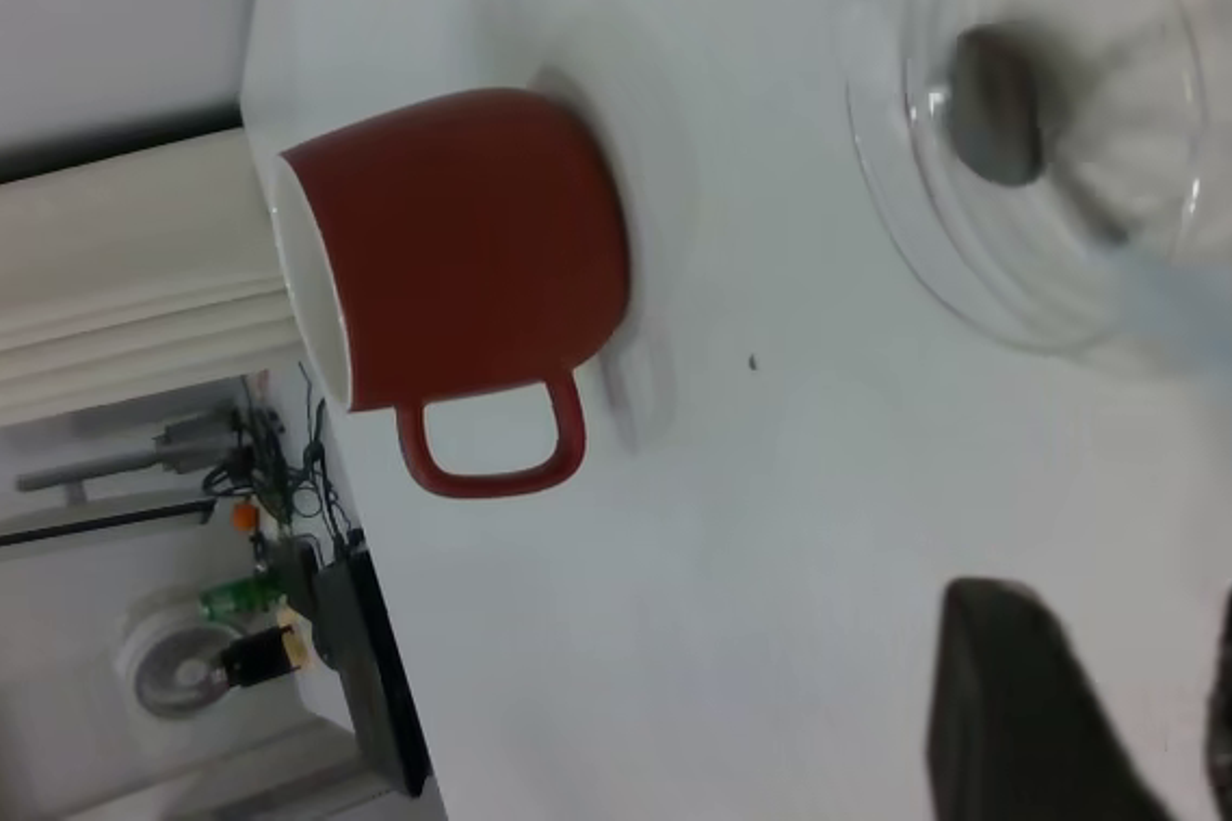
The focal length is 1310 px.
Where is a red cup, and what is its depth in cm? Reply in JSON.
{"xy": [453, 252], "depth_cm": 36.1}
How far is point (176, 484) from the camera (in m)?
2.022
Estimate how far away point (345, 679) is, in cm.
155.1
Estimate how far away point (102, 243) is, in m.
0.921
